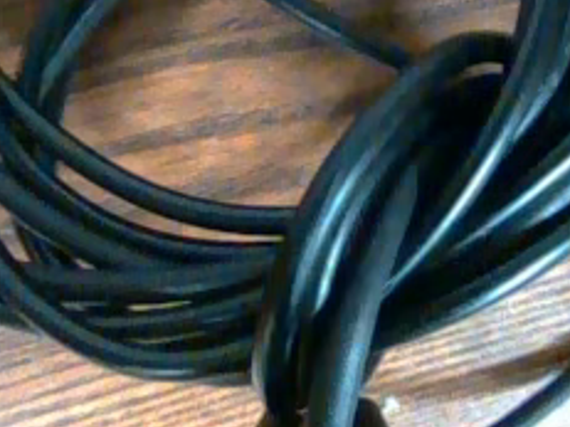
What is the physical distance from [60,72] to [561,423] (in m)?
0.100

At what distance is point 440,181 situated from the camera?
3.53 inches

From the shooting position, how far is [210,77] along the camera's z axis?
4.91 inches

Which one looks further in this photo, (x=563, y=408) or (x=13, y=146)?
(x=563, y=408)

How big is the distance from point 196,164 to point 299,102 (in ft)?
0.062

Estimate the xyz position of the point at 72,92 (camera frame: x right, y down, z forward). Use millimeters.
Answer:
(-32, -19, 124)

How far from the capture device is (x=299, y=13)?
11.9cm

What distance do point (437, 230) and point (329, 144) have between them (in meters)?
0.042

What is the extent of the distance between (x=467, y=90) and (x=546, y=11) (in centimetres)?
1.2

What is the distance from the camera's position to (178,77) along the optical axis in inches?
4.90

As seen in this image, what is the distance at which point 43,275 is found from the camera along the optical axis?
0.362ft

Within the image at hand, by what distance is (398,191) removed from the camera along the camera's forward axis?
0.284 feet

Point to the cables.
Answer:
(289, 134)

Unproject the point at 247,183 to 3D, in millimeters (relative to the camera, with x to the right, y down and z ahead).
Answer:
(-6, -5, 128)

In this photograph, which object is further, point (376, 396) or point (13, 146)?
point (376, 396)

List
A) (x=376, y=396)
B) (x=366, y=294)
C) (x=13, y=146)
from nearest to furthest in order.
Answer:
(x=366, y=294)
(x=13, y=146)
(x=376, y=396)

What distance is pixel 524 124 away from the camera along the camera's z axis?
0.289 feet

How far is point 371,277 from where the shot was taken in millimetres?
85
